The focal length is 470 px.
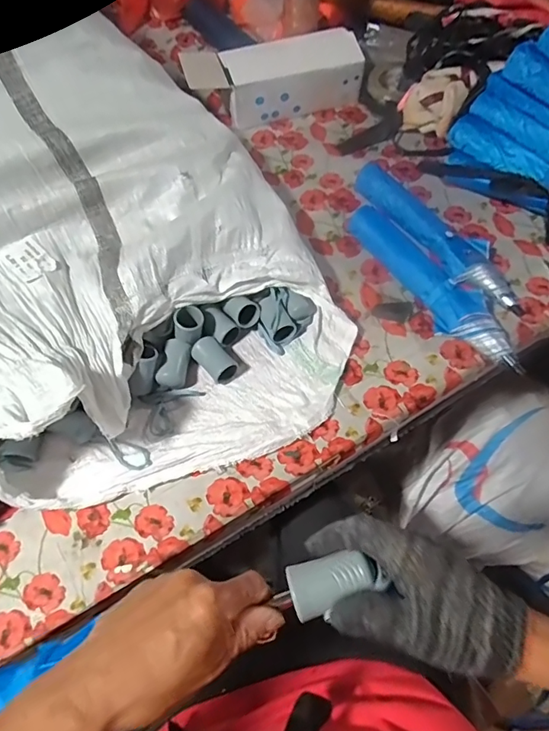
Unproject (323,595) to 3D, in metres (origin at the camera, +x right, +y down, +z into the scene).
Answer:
(0.033, 0.156, 0.319)

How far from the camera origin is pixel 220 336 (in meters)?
0.622

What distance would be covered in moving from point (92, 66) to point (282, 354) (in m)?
0.461

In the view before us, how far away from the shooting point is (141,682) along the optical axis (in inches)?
10.34

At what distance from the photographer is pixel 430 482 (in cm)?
90.3

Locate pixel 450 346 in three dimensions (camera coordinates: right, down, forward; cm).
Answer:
(24.0, -2.6, 64.3)

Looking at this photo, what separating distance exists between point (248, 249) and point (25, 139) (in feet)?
1.012

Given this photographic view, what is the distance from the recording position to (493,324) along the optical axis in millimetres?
619

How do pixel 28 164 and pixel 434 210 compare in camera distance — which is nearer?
pixel 28 164

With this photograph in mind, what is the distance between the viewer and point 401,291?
68.4cm

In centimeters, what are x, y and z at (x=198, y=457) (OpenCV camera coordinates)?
(-9.2, 11.1, 56.8)

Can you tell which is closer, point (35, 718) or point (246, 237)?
point (35, 718)

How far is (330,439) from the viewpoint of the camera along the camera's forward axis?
589 mm

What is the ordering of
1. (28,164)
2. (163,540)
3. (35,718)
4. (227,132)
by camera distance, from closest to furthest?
(35,718) < (163,540) < (28,164) < (227,132)

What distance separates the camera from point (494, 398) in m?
0.902

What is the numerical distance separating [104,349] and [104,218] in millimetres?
198

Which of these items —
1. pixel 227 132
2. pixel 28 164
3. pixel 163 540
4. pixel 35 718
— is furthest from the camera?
pixel 227 132

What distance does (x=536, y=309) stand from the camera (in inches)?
26.25

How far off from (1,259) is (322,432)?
1.513ft

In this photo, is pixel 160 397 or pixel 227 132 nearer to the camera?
pixel 160 397

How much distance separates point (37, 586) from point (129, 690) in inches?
12.38

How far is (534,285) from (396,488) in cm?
48.8

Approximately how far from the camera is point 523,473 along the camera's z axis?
3.006ft
